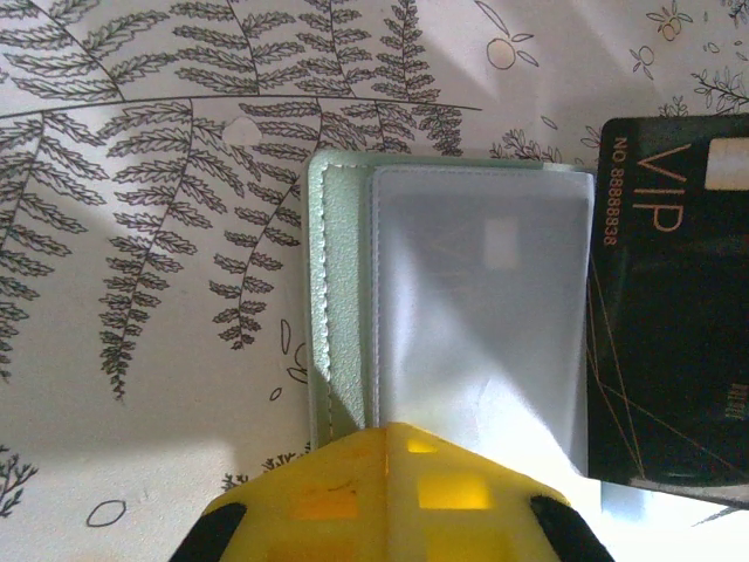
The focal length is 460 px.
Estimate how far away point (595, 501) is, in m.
0.118
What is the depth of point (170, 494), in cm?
8.5
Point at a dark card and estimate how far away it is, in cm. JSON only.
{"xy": [670, 245], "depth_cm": 9.9}
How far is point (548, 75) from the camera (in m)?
0.119
